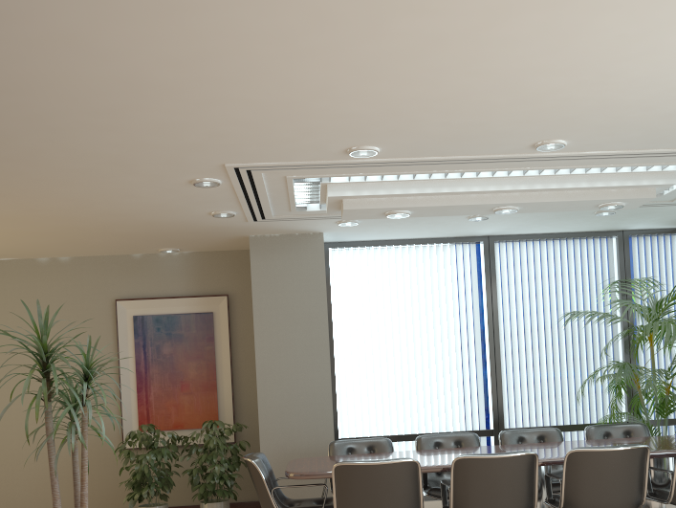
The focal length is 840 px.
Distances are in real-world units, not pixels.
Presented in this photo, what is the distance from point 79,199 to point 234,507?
14.0 feet

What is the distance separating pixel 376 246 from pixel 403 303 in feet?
2.44

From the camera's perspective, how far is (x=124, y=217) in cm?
795

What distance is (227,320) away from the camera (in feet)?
32.4

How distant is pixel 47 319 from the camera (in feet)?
16.7

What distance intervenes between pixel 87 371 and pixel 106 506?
506 cm

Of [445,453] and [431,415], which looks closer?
[445,453]

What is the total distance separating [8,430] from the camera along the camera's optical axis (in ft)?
31.8

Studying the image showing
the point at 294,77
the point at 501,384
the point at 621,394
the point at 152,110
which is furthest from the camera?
the point at 501,384

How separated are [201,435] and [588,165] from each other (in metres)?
5.11

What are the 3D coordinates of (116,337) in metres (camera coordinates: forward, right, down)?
(9.88, -2.57, 0.97)

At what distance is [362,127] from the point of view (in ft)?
18.1

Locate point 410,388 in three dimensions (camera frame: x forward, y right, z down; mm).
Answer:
(9705, 846, 1565)

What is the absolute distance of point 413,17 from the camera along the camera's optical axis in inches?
155

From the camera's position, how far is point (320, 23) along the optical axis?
396 cm

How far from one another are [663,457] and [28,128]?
5121 mm

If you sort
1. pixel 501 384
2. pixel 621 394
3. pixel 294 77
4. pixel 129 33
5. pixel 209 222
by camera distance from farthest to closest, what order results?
1. pixel 501 384
2. pixel 621 394
3. pixel 209 222
4. pixel 294 77
5. pixel 129 33

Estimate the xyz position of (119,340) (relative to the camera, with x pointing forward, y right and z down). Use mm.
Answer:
(9822, -2514, 999)

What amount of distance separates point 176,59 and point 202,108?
734mm

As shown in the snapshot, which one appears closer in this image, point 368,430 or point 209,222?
point 209,222

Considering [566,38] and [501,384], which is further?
[501,384]

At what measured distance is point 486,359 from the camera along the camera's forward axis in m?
9.83

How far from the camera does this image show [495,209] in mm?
7345
